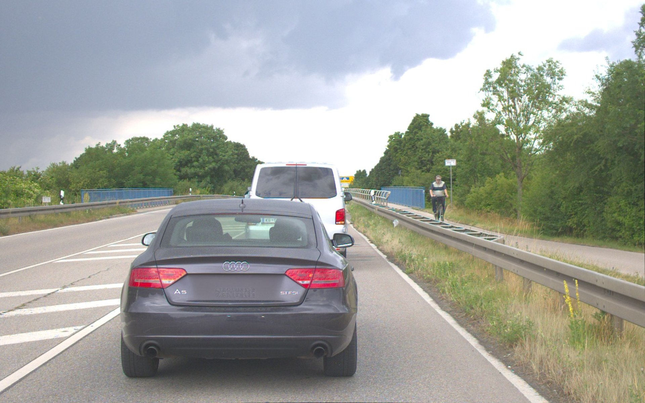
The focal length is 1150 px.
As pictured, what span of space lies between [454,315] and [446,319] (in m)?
0.39

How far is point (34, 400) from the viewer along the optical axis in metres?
8.09

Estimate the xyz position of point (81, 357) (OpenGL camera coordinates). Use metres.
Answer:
(-2.10, -1.40, -10.13)

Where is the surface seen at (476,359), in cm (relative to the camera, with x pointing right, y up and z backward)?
(139, -142, -1018)

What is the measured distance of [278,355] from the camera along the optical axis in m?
8.02

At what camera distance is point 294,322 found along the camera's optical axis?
26.2 ft

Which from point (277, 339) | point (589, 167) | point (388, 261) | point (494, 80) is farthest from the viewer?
point (494, 80)

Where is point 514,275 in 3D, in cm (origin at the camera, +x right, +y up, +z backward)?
(269, -108, -1599)

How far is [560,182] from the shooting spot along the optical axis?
3591 centimetres

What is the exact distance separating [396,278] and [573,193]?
17056 millimetres

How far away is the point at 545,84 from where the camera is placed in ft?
144

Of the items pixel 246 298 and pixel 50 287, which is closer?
pixel 246 298

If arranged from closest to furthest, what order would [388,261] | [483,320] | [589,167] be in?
[483,320] < [388,261] < [589,167]

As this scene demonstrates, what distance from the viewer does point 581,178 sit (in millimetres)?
33487

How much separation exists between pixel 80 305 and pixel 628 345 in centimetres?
760

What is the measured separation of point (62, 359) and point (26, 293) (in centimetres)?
629

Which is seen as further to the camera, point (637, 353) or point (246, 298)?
point (637, 353)

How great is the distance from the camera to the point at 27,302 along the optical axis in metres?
15.0

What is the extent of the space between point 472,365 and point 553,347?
70 centimetres

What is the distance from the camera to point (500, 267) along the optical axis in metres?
16.4

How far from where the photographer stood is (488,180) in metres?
57.2

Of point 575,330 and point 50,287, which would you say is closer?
point 575,330

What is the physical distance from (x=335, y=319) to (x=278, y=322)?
401 millimetres
